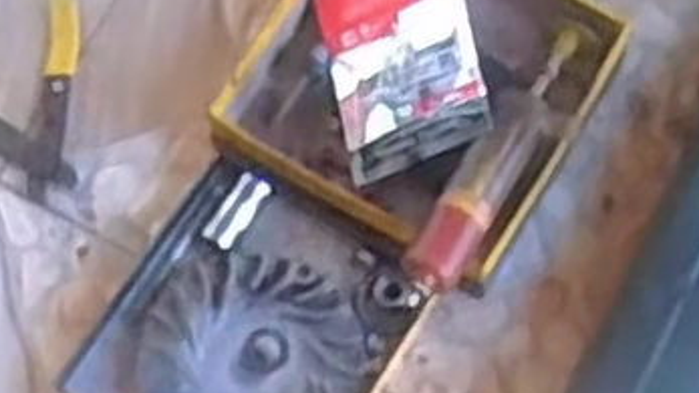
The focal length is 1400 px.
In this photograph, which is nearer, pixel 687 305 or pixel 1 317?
pixel 687 305

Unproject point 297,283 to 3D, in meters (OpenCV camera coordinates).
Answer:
(-0.027, 0.046, 0.740)

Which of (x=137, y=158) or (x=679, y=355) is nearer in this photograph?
(x=679, y=355)

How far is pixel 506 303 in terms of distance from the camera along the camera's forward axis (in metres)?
0.754

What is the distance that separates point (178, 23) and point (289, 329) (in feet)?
0.657

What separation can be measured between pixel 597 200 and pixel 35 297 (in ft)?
1.017

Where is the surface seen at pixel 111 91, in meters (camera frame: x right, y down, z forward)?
(-0.133, -0.059, 0.805)

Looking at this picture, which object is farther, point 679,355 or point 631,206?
point 631,206

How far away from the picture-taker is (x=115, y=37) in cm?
81.7

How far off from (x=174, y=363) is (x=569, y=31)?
0.894ft

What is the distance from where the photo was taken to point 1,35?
0.819 meters

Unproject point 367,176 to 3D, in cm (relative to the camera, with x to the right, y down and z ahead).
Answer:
(1.0, -1.1, 74.6)

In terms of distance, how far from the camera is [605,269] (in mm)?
757

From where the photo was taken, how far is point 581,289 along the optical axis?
2.480ft

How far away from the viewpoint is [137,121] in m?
0.798

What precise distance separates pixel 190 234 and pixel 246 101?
7.7 centimetres

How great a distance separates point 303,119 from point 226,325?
0.121m

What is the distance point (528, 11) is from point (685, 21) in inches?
3.86

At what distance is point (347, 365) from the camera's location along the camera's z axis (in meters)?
0.728

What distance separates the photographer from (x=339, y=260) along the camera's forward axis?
0.743 metres

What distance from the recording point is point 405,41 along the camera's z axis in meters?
0.758
